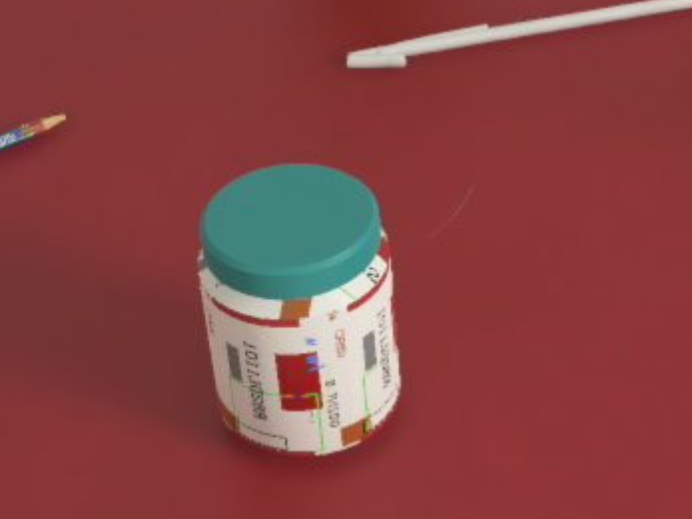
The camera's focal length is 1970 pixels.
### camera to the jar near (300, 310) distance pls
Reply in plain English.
Judging by eye, the jar near (300, 310) is 28 in from the camera.

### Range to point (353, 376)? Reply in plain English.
The z-distance from the camera to point (353, 376) is 29 in.

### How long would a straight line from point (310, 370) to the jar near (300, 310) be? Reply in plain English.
Measured point to point, point (310, 370) and the jar near (300, 310) are 1 in apart.

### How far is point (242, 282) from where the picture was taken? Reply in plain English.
The camera is separated from point (242, 282) by 28 in.

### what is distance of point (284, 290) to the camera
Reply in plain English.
Point (284, 290) lies at roughly 28 in from the camera.

